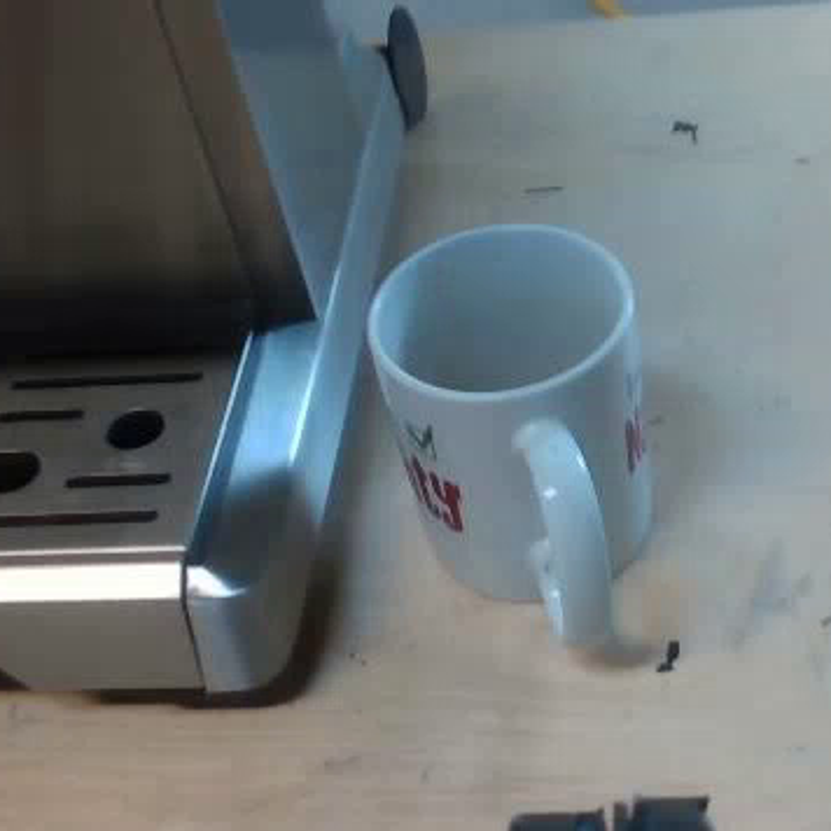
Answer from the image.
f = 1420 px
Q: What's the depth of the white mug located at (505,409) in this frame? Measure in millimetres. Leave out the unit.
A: 411
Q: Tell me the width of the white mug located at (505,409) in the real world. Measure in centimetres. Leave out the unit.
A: 8
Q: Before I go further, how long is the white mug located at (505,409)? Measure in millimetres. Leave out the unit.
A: 121
